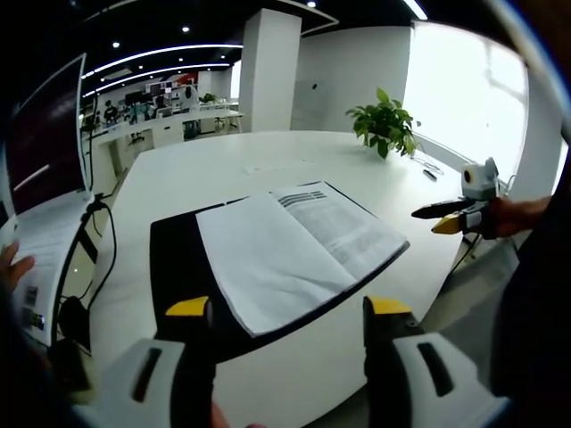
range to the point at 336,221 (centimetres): 39
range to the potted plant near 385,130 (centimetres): 78
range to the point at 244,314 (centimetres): 22
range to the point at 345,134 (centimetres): 140
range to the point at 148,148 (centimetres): 328
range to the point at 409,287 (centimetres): 27
